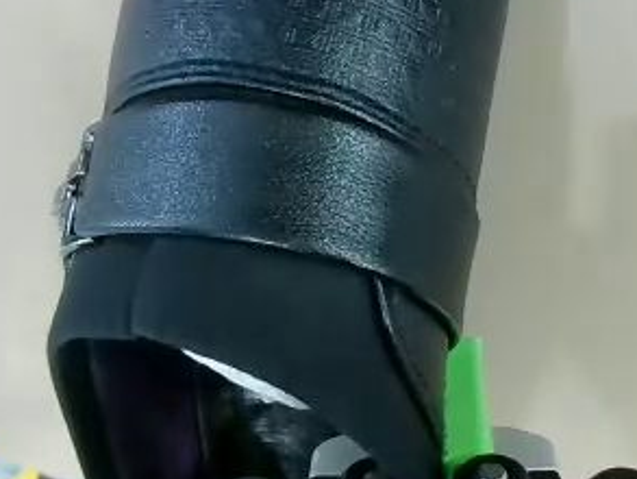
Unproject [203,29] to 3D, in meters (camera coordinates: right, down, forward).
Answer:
(-0.018, -0.032, 0.117)

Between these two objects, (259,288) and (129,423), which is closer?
(259,288)

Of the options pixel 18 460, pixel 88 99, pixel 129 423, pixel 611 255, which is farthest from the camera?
pixel 18 460

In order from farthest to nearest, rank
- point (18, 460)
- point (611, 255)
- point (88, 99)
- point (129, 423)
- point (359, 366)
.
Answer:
point (18, 460), point (88, 99), point (611, 255), point (129, 423), point (359, 366)

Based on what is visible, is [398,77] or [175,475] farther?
[175,475]

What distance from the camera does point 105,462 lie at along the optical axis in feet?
0.478

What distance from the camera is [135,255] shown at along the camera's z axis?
0.114 metres

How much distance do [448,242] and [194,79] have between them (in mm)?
46

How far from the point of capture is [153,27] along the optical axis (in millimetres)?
123

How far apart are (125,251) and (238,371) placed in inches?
0.99

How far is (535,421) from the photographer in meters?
0.228

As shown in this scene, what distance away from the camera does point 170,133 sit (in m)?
0.115

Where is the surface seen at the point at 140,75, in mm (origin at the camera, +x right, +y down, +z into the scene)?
(-29, -25, 122)

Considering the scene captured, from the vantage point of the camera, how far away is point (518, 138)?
0.200 m

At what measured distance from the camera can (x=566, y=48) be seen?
187 millimetres

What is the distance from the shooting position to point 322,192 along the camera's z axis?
0.360 ft

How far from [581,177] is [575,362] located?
55 mm

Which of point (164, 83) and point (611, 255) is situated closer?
point (164, 83)

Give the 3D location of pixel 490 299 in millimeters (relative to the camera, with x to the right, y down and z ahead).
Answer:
(48, 17, 219)

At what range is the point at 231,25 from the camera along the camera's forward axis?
11.6cm

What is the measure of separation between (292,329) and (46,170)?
18.5cm
